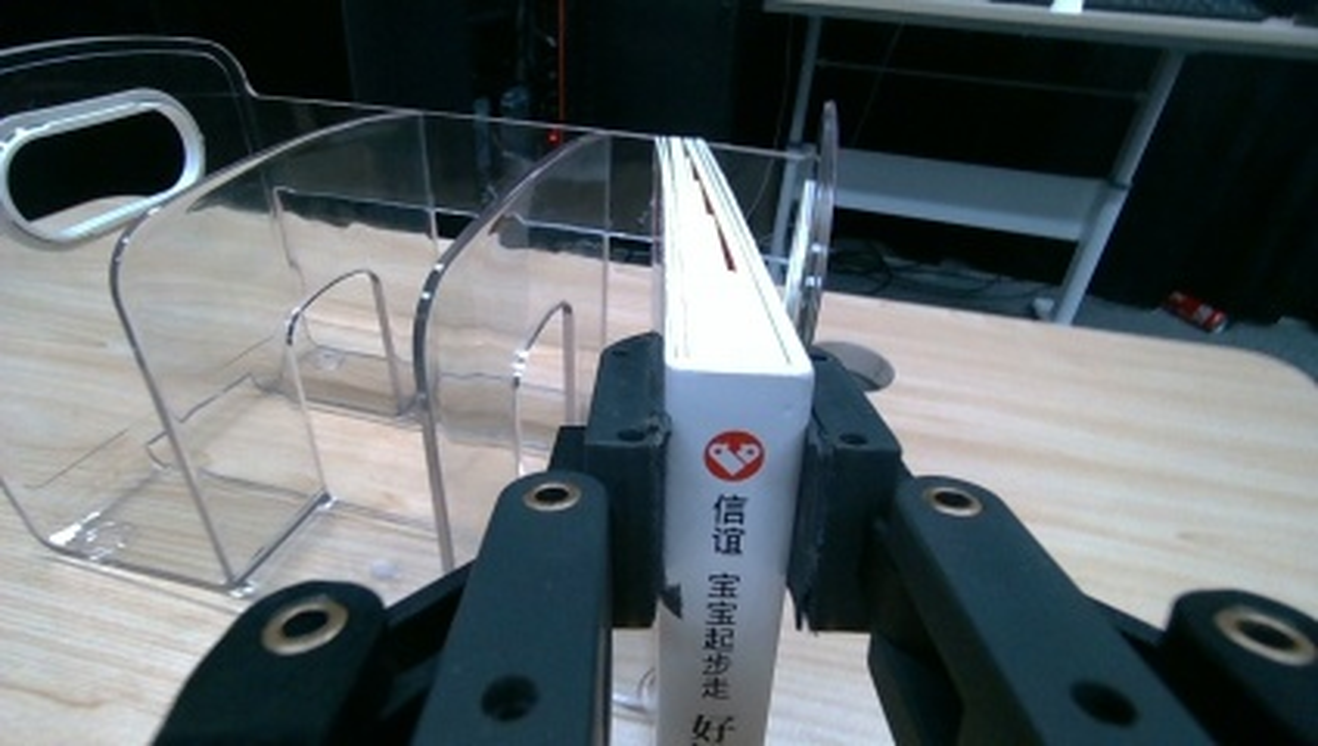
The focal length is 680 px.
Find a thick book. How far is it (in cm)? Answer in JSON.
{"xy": [738, 377], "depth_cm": 7.8}
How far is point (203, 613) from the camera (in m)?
0.215
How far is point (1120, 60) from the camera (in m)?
1.487
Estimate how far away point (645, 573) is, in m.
0.081
